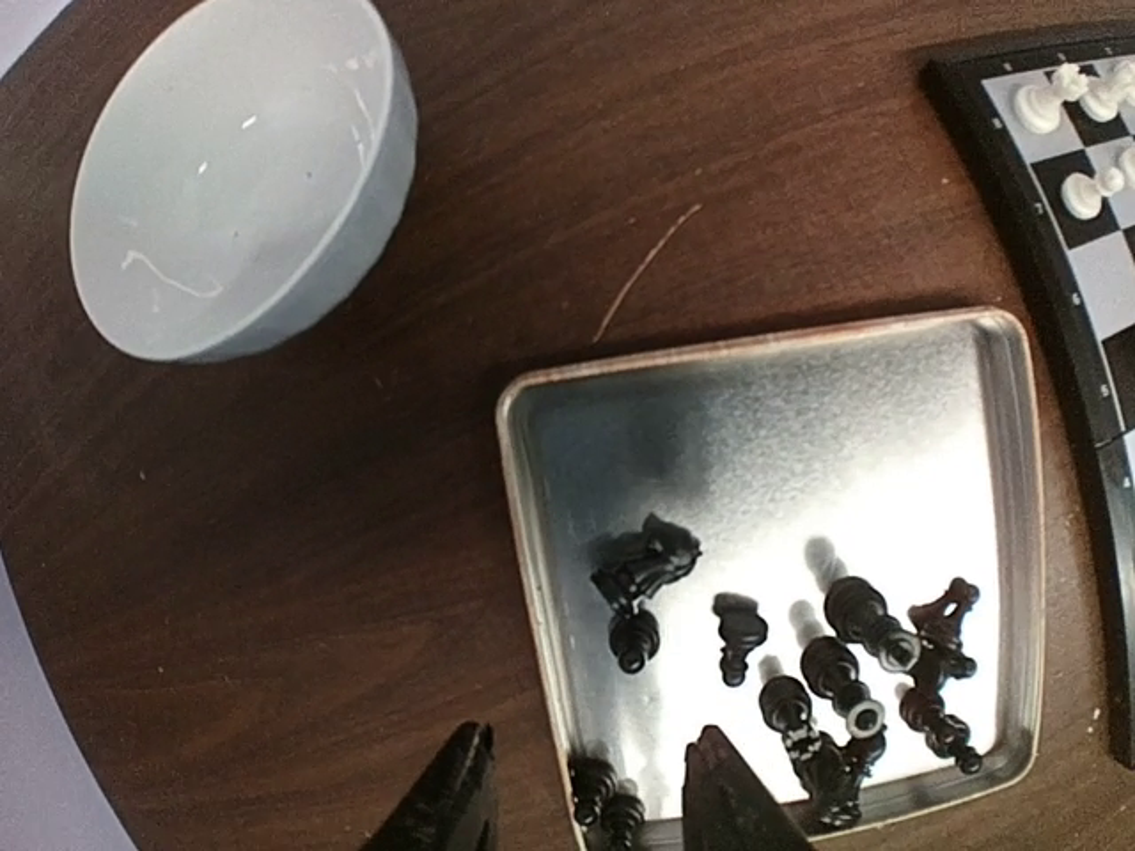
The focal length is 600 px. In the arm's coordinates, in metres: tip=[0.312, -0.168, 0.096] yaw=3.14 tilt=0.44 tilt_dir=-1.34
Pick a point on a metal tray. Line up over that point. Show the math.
Metal tray: at (781, 408)
Going straight down, the gripper lands at: (620, 618)
Offset right in the image ≈ 0.048 m
Offset up in the image ≈ 0.064 m
Image right, in the arm's axes = (cos(yaw), sin(yaw)) = (cos(3.14), sin(3.14)) = (-1.000, 0.002)
Image up, in the arm's axes = (-sin(yaw), cos(yaw)) = (-0.002, -1.000)
Move = offset right × image right + offset up × image up = 0.048 × (-1.000, 0.002) + 0.064 × (-0.002, -1.000) = (-0.048, -0.064) m
Target = tip + move = (0.312, -0.168) + (-0.048, -0.064) = (0.264, -0.232) m
Length of the move = √((-0.048)² + (-0.064)²) = 0.080 m
Lined up before the move (within 0.02 m)? 0.080 ≥ 0.02, so no
